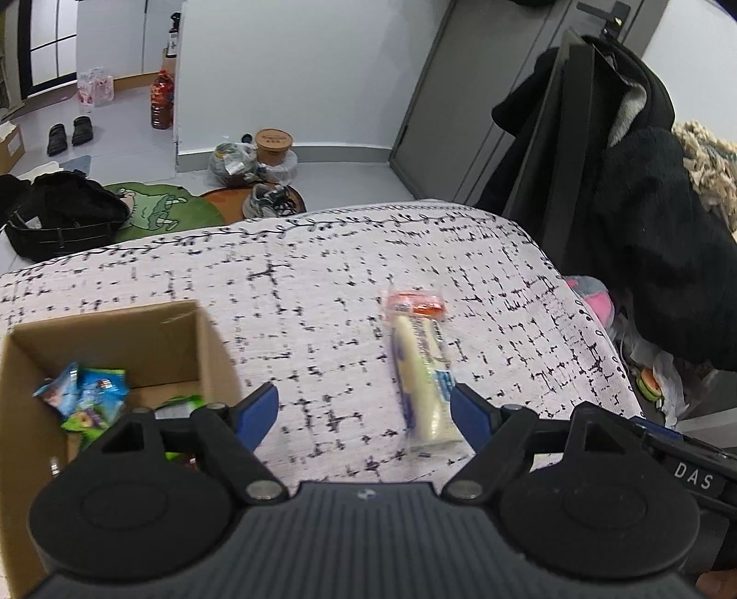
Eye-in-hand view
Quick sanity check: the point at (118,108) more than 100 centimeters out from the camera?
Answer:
Yep
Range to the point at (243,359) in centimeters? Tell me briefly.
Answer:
About 27 centimeters.
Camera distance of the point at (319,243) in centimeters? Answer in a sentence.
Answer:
Its depth is about 36 centimeters.
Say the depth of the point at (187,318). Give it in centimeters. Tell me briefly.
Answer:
Around 18 centimeters.
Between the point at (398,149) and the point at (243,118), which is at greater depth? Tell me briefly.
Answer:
The point at (398,149), by depth.
